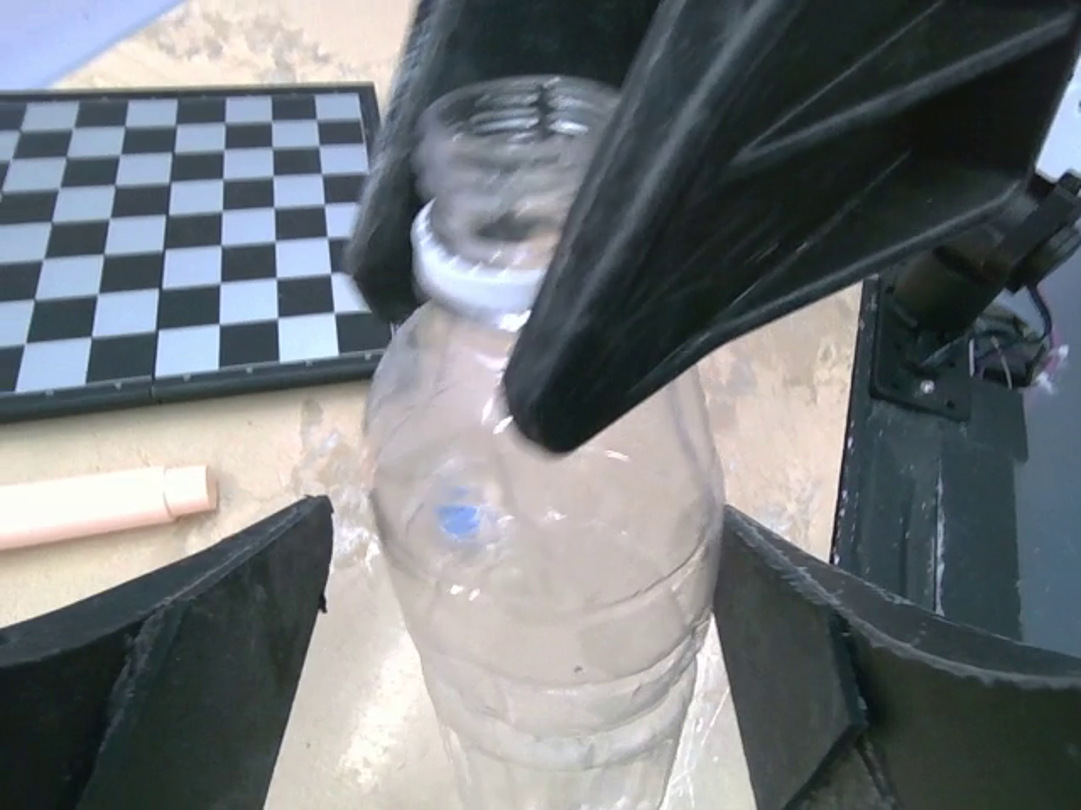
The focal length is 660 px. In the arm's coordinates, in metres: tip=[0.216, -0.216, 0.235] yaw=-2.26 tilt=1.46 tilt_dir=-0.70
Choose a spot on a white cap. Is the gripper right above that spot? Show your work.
White cap: at (460, 282)
Spot straight below the gripper: (514, 518)
Error right in the picture ~ -0.010 m
Error up in the picture ~ -0.005 m, ignoring height (the point only appears above the landing spot because of the viewpoint)
Picture right, in the arm's axes = (cos(yaw), sin(yaw)) = (cos(-2.26), sin(-2.26)) = (-0.636, -0.772)
Picture up, in the arm's axes = (-sin(yaw), cos(yaw)) = (0.772, -0.636)
Move = error right * picture right + error up * picture up = -0.010 * (-0.636, -0.772) + (-0.005) * (0.772, -0.636) = (0.003, 0.011) m
Goal = tip + move = (0.216, -0.216) + (0.003, 0.011) = (0.219, -0.205) m
Length of the move = sqrt(0.003**2 + 0.011**2) = 0.011 m
Lined up (within 0.02 m)? 0.011 < 0.02, so yes
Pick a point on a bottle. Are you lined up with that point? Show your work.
Bottle: at (553, 574)
Spot straight below the gripper: (514, 518)
Error right in the picture ~ 0.005 m
Error up in the picture ~ -0.025 m
Picture right, in the arm's axes = (cos(yaw), sin(yaw)) = (cos(-2.26), sin(-2.26)) = (-0.636, -0.772)
Picture up, in the arm's axes = (-sin(yaw), cos(yaw)) = (0.772, -0.636)
Move = error right * picture right + error up * picture up = 0.005 * (-0.636, -0.772) + (-0.025) * (0.772, -0.636) = (-0.022, 0.012) m
Goal = tip + move = (0.216, -0.216) + (-0.022, 0.012) = (0.194, -0.204) m
Length of the move = sqrt((-0.022)**2 + 0.012**2) = 0.025 m
Lined up (within 0.02 m)? 0.025 >= 0.02, so no
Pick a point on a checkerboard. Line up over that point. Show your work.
Checkerboard: at (178, 223)
Spot straight below the gripper: (514, 518)
Error right in the picture ~ -0.237 m
Error up in the picture ~ 0.306 m
Picture right, in the arm's axes = (cos(yaw), sin(yaw)) = (cos(-2.26), sin(-2.26)) = (-0.636, -0.772)
Picture up, in the arm's axes = (-sin(yaw), cos(yaw)) = (0.772, -0.636)
Move = error right * picture right + error up * picture up = -0.237 * (-0.636, -0.772) + 0.306 * (0.772, -0.636) = (0.387, -0.012) m
Goal = tip + move = (0.216, -0.216) + (0.387, -0.012) = (0.603, -0.228) m
Length of the move = sqrt(0.387**2 + (-0.012)**2) = 0.387 m
Lined up to begin with (within 0.02 m)? 0.387 >= 0.02, so no
